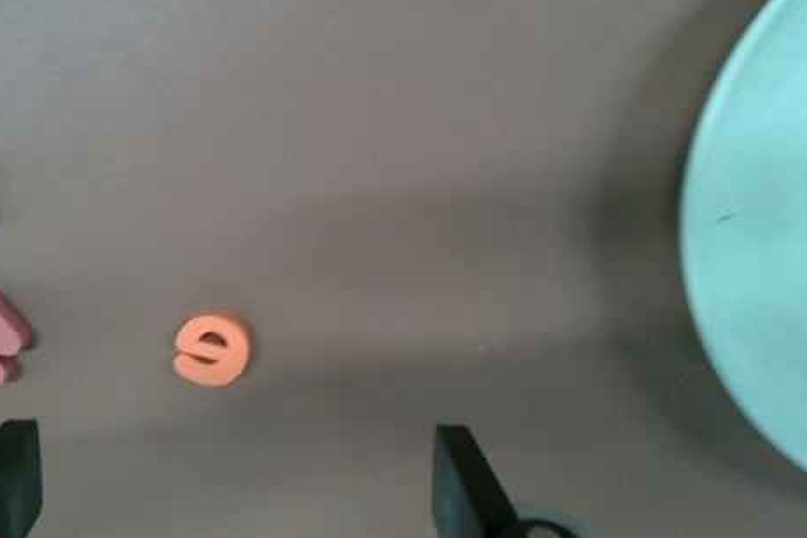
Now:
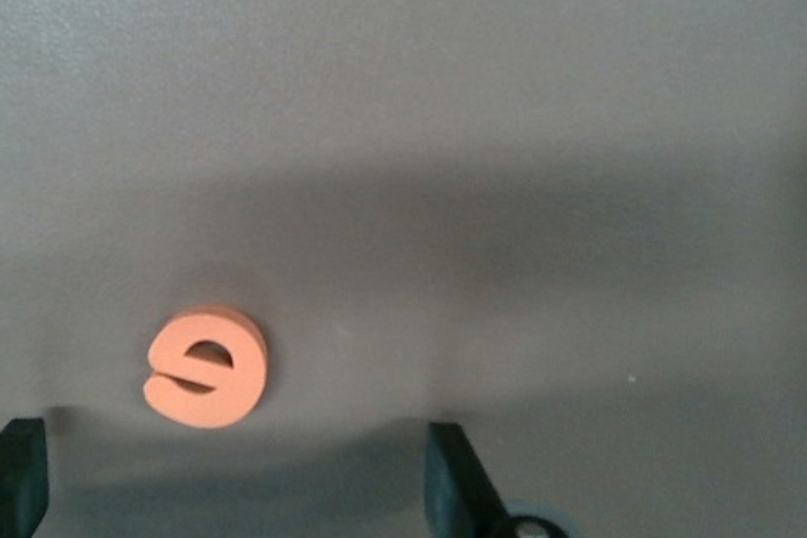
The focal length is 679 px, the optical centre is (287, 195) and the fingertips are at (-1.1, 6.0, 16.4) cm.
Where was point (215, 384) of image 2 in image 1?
[217, 358]
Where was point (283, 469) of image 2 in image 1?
[262, 411]
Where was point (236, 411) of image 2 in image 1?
[231, 375]
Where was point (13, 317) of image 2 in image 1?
[93, 321]
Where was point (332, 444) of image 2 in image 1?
[291, 395]
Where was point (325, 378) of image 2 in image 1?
[286, 353]
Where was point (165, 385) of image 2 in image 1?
[186, 360]
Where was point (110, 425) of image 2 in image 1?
[154, 386]
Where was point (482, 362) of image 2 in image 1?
[383, 340]
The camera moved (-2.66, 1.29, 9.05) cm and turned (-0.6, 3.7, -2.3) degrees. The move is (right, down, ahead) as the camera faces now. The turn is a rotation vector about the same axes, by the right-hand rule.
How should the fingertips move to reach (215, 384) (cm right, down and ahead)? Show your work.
Match in image 1: (217, 358)
Lens distortion: small
With the camera's turn undone = (217, 358) rotated by (0.6, -3.7, 2.3) degrees = (166, 348)
Disparity in x = 166 - 215 = -49 px
Pixels from centre = 166 - 287 = -121 px
Depth = (focal length × move right - pixels from centre × move ahead) / disparity = (679 × (-2.66) - (-121) × 9.05) / (-49) = (-1806.14 - (-1095.05)) / (-49) = -711.09 / (-49) = 14.5 cm
Right of the camera = (x - centre x) × depth / focal length = (215 - 287) × 14.5 / 679 = -1.5 cm
Down from the camera = (y - centre y) × depth / focal length = (384 - 195) × 14.5 / 679 = 4.0 cm
Offset = (right, down, depth) - fingertips = (-1.5, 4.0, 14.5) - (-1.1, 6.0, 16.4) = (-0.4, -2.0, -1.9) cm
Between the fingers? no
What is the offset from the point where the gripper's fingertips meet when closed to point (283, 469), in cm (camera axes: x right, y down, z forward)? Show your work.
Match in image 1: (262, 411)
Lens distortion: small
With the camera's turn undone = (262, 411) rotated by (0.6, -3.7, 2.3) degrees = (210, 402)
Disparity in x = 210 - 283 = -73 px
Pixels from centre = 210 - 287 = -77 px
Depth = (focal length × move right - pixels from centre × move ahead) / disparity = (679 × (-2.66) - (-77) × 9.05) / (-73) = (-1806.14 - (-696.85)) / (-73) = -1109.29 / (-73) = 15.2 cm
Right of the camera = (x - centre x) × depth / focal length = (283 - 287) × 15.2 / 679 = -0.1 cm
Down from the camera = (y - centre y) × depth / focal length = (469 - 195) × 15.2 / 679 = 6.1 cm
Offset = (right, down, depth) - fingertips = (-0.1, 6.1, 15.2) - (-1.1, 6.0, 16.4) = (1.0, 0.1, -1.2) cm
Between the fingers? yes
